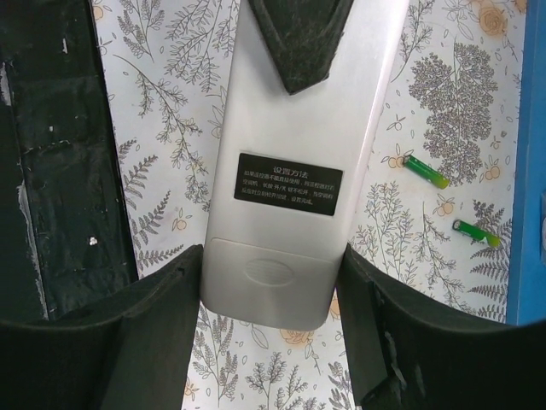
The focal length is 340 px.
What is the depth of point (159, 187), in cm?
25.9
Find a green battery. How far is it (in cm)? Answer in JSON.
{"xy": [412, 162], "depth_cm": 28.6}
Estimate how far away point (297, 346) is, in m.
0.275
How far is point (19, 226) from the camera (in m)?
0.242
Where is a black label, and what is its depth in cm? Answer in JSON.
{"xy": [277, 183], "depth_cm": 11.8}
